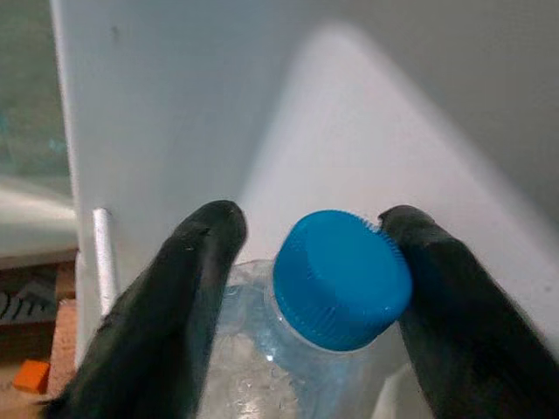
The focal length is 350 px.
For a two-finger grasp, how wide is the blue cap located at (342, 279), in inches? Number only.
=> 1.1
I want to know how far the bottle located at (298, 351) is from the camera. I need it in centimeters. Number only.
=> 9.2
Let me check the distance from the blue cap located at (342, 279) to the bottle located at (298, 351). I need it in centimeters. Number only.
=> 3.0
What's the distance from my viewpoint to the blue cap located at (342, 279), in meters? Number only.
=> 0.074
